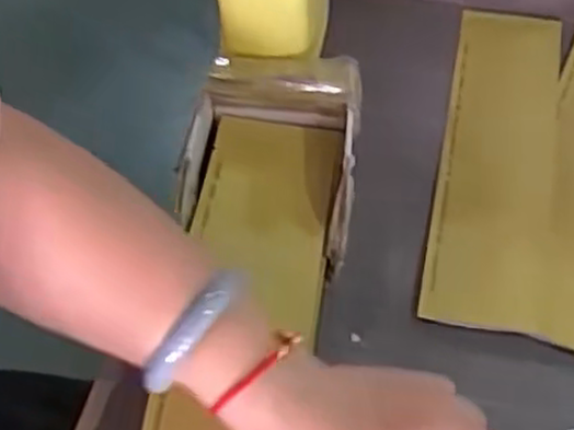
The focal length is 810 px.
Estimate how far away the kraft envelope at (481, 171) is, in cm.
57.9
